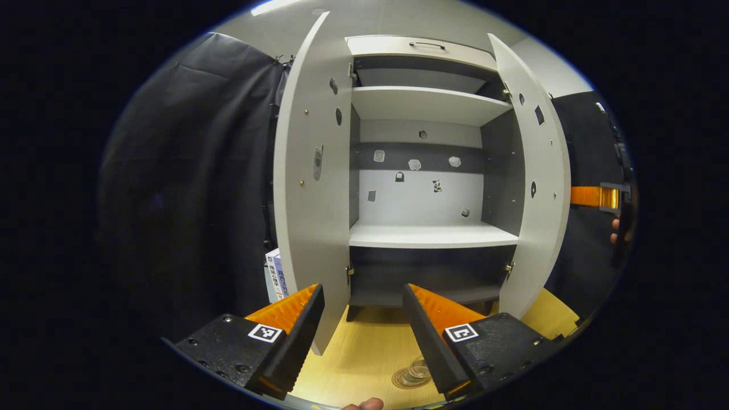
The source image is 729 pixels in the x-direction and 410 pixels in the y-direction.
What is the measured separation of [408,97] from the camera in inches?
17.21

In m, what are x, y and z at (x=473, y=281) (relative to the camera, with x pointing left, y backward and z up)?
(-0.367, -0.482, -0.279)

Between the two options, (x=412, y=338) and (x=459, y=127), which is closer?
(x=412, y=338)

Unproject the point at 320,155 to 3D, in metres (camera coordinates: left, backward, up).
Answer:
(0.061, -0.240, 0.082)

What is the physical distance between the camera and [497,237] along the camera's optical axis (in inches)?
15.76

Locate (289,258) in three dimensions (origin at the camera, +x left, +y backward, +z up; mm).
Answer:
(76, -169, -60)

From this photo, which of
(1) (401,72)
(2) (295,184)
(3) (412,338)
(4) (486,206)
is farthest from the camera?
(4) (486,206)

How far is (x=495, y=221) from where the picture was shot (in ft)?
1.709

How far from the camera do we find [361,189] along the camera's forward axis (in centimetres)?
67.8

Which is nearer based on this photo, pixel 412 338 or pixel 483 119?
pixel 412 338

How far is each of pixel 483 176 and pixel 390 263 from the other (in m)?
0.545

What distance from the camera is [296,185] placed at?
0.181 metres

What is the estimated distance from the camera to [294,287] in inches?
6.86

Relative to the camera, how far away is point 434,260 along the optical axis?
2.141 ft

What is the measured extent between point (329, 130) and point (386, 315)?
2.060ft

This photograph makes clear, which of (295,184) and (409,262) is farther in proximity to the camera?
(409,262)

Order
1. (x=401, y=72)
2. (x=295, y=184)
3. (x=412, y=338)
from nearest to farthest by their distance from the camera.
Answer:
(x=295, y=184) → (x=412, y=338) → (x=401, y=72)

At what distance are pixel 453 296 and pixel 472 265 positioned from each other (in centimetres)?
24.5

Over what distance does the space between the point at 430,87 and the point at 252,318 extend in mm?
863

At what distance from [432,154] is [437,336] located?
67.9cm

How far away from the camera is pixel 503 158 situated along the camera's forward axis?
450mm

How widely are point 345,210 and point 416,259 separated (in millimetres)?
430

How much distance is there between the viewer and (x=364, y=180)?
2.207 ft
